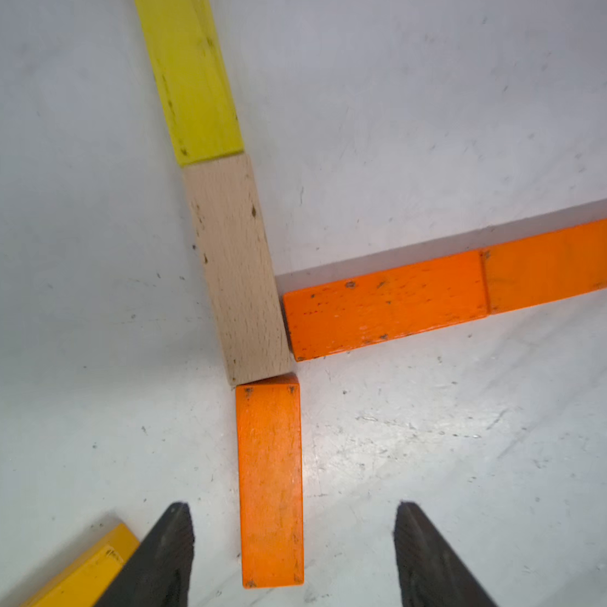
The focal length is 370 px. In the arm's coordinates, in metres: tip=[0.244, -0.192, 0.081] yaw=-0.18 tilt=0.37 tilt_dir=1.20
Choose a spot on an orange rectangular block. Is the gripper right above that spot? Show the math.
Orange rectangular block: at (265, 401)
Spot straight below the gripper: (274, 417)
Offset right in the picture ≈ -0.004 m
Offset up in the picture ≈ 0.007 m
Picture right, in the arm's axes = (cos(yaw), sin(yaw)) = (cos(-0.18), sin(-0.18)) = (0.984, -0.179)
Picture up, in the arm's axes = (-sin(yaw), cos(yaw)) = (0.179, 0.984)
Move = offset right × picture right + offset up × picture up = -0.004 × (0.984, -0.179) + 0.007 × (0.179, 0.984) = (-0.003, 0.008) m
Goal = tip + move = (0.244, -0.192) + (-0.003, 0.008) = (0.241, -0.184) m
Distance to move = √((-0.003)² + 0.008²) = 0.009 m
Lined up (within 0.02 m)? 0.009 < 0.02, so yes
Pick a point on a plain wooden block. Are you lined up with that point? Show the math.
Plain wooden block: at (221, 183)
Spot straight below the gripper: (274, 417)
Offset right in the picture ≈ -0.021 m
Offset up in the picture ≈ 0.092 m
Picture right, in the arm's axes = (cos(yaw), sin(yaw)) = (cos(-0.18), sin(-0.18)) = (0.984, -0.179)
Picture up, in the arm's axes = (-sin(yaw), cos(yaw)) = (0.179, 0.984)
Move = offset right × picture right + offset up × picture up = -0.021 × (0.984, -0.179) + 0.092 × (0.179, 0.984) = (-0.004, 0.094) m
Goal = tip + move = (0.244, -0.192) + (-0.004, 0.094) = (0.240, -0.098) m
Distance to move = √((-0.004)² + 0.094²) = 0.094 m
Lined up (within 0.02 m)? 0.094 ≥ 0.02, so no
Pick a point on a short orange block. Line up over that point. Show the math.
Short orange block: at (367, 310)
Spot straight below the gripper: (274, 417)
Offset right in the picture ≈ 0.040 m
Offset up in the picture ≈ 0.044 m
Picture right, in the arm's axes = (cos(yaw), sin(yaw)) = (cos(-0.18), sin(-0.18)) = (0.984, -0.179)
Picture up, in the arm's axes = (-sin(yaw), cos(yaw)) = (0.179, 0.984)
Move = offset right × picture right + offset up × picture up = 0.040 × (0.984, -0.179) + 0.044 × (0.179, 0.984) = (0.047, 0.036) m
Goal = tip + move = (0.244, -0.192) + (0.047, 0.036) = (0.291, -0.156) m
Distance to move = √(0.047² + 0.036²) = 0.059 m
Lined up already (within 0.02 m)? 0.059 ≥ 0.02, so no
